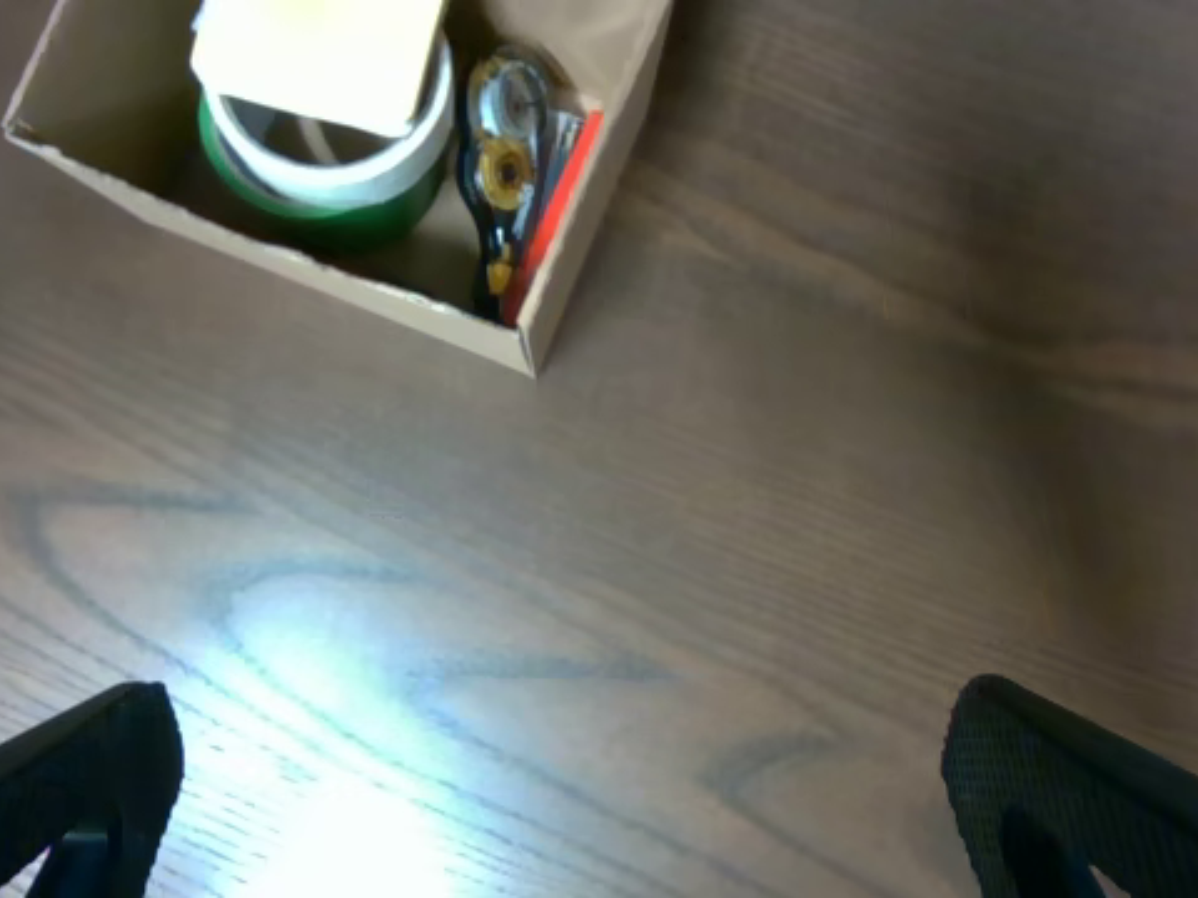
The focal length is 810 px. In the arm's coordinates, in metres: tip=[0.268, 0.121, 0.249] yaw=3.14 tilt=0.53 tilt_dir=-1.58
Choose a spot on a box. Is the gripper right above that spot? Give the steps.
Box: at (106, 96)
Where the gripper would land: (559, 588)
Offset right in the picture ≈ -0.170 m
Offset up in the picture ≈ 0.187 m
Picture right, in the arm's axes = (cos(yaw), sin(yaw)) = (cos(3.14), sin(3.14)) = (-1.000, 0.002)
Picture up, in the arm's axes = (-sin(yaw), cos(yaw)) = (-0.002, -1.000)
Move = offset right × picture right + offset up × picture up = -0.170 × (-1.000, 0.002) + 0.187 × (-0.002, -1.000) = (0.170, -0.187) m
Goal = tip + move = (0.268, 0.121) + (0.170, -0.187) = (0.438, -0.066) m
Distance to move = √(0.170² + (-0.187)²) = 0.253 m
Lined up (within 0.02 m)? 0.253 ≥ 0.02, so no
